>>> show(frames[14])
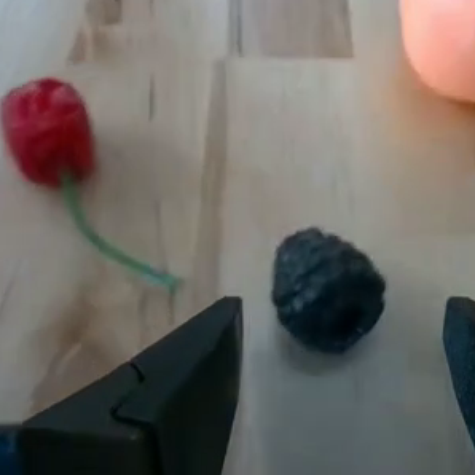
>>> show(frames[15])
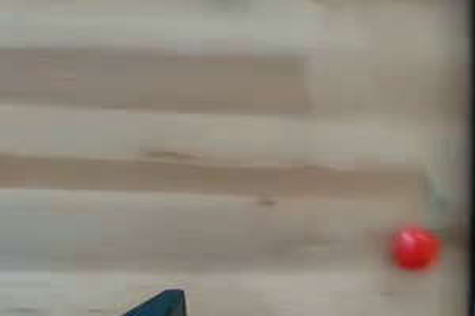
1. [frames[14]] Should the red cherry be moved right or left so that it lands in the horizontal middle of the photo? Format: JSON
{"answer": "right"}
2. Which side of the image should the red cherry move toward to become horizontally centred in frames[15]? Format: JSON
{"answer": "left"}
